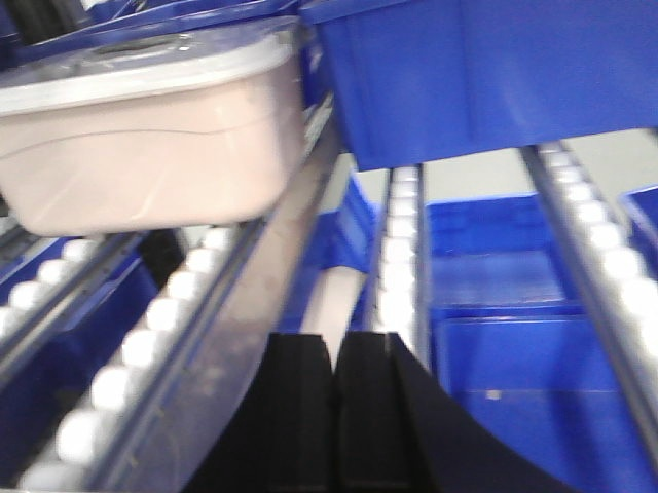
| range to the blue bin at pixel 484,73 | 46 centimetres. |
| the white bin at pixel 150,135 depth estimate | 40 centimetres. |
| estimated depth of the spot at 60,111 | 39 centimetres. |
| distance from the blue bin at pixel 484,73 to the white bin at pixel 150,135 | 29 centimetres. |
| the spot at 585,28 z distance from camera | 44 centimetres. |
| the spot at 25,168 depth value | 44 centimetres. |
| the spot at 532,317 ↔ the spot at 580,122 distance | 44 centimetres. |
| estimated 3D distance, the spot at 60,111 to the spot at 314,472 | 40 centimetres. |
